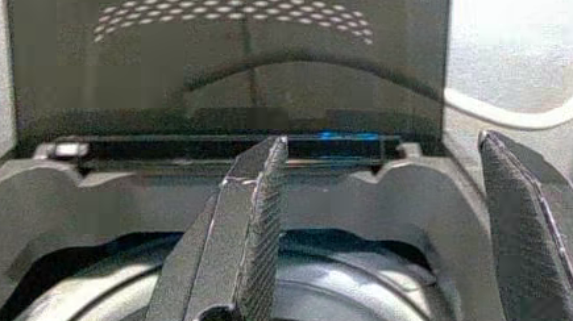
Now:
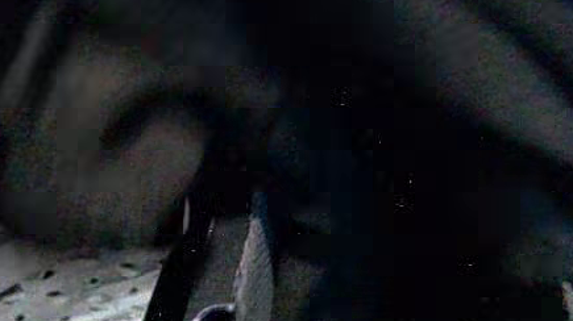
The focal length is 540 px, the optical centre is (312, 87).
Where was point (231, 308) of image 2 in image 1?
on the gripper
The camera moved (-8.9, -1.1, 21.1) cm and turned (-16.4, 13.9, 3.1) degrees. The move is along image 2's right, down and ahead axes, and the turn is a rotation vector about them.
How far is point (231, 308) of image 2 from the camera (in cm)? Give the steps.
Match in image 1: it moves with the camera, so can't triangulate
Depth by eye ~ 6.3 cm
